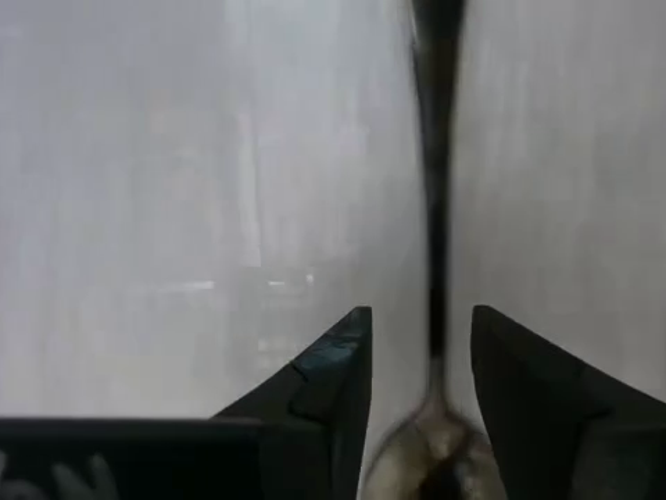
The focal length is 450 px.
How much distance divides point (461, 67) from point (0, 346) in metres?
0.148

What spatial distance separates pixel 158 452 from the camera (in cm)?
3.7

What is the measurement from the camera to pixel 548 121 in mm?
110

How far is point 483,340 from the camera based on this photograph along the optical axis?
0.300ft

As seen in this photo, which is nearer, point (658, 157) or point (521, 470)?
point (521, 470)

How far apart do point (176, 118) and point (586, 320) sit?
0.397 ft

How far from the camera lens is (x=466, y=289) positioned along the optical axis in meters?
0.115

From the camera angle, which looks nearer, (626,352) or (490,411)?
(490,411)

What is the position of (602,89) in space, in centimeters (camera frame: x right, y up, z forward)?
(6.9, 4.1, 10.8)

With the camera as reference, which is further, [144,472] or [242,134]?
[242,134]

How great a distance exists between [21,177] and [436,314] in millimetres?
120

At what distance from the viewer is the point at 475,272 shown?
0.114 m

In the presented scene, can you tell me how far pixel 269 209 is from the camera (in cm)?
12.1

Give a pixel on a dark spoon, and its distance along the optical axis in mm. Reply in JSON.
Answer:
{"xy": [434, 165], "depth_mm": 113}

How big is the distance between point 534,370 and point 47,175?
5.22 inches

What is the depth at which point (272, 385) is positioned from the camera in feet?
0.227

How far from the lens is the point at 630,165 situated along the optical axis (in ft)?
0.357

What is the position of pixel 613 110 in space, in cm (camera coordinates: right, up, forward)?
(7.2, 3.6, 10.8)
